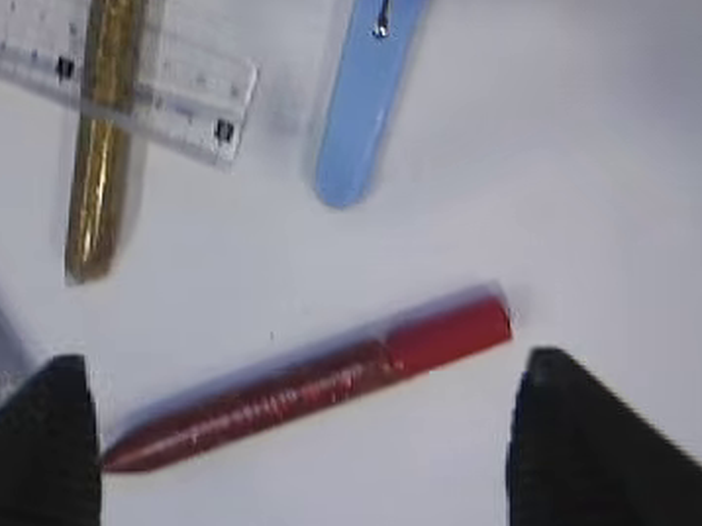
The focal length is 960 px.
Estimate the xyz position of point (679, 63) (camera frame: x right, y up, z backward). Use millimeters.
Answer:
(84, 51, -247)

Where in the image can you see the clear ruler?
[12,28]

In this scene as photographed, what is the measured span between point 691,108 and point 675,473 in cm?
17.8

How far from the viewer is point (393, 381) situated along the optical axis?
26.9cm

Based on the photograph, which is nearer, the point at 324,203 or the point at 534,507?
the point at 534,507

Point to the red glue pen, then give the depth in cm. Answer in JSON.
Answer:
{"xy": [308, 379], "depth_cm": 27.4}

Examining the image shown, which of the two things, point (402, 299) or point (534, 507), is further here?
point (402, 299)

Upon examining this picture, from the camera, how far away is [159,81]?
10.55 inches

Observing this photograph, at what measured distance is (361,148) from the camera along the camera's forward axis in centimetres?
26.1

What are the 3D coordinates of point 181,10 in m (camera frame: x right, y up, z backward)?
(-0.047, 0.070, -0.263)

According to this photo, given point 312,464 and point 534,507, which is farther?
point 312,464

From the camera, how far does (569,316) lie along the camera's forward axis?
268mm

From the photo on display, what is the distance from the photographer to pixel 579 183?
0.847 ft

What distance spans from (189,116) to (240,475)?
109 mm

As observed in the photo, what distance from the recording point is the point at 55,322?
0.963ft

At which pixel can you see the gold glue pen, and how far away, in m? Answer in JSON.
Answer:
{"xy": [112, 38], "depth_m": 0.256}

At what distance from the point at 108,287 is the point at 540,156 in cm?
13.2

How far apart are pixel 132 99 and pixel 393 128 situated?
0.244ft

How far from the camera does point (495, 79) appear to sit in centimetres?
25.5

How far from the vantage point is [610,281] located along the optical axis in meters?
0.263
